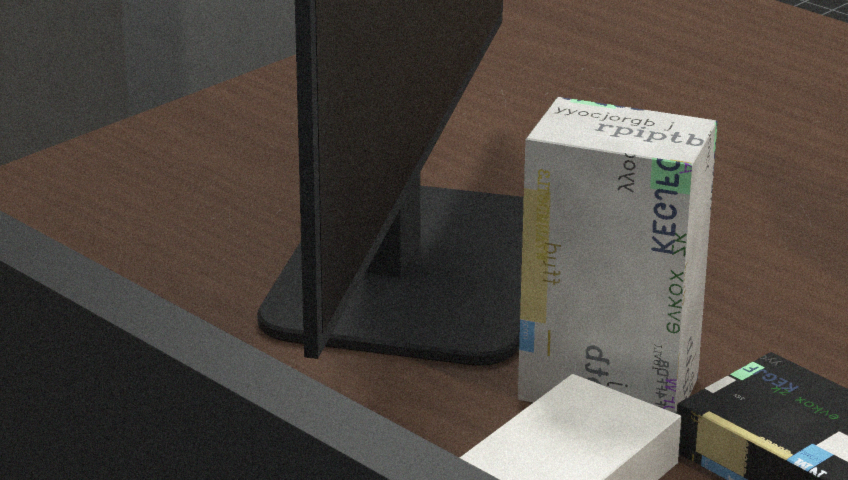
Does the camera see pixel (391, 280) from a shorter distance than the box at (615, 250)? (Y/N)

N

What distance is the monitor at (370, 177) from the camera at?

around 4.0 feet

Where along the depth axis is pixel (526, 428), counting from the camera?

around 3.8 feet

distance from camera to pixel (376, 351)?

around 4.3 feet

Can you tell how far pixel (293, 300) is from the camera?

around 4.4 feet

What's the depth to pixel (794, 407)?

around 3.9 feet

How far back from the lens is pixel (570, 166)?

around 3.9 feet

What depth would a depth sensor at the camera report for pixel (720, 272)?

around 4.6 feet

